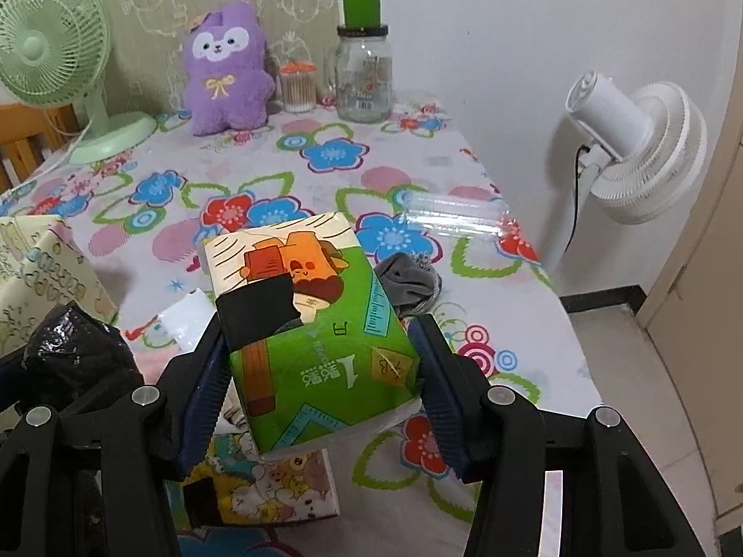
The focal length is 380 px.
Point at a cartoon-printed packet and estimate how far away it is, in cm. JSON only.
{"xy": [334, 377], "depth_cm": 9.2}
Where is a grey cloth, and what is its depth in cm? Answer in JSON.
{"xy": [409, 280], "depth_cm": 22.2}
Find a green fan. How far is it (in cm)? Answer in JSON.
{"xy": [50, 24], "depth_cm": 35.3}
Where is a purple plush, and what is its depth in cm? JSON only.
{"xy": [228, 83], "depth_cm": 51.0}
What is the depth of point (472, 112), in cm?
65.9
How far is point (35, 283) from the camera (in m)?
0.181
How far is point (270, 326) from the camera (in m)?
0.100
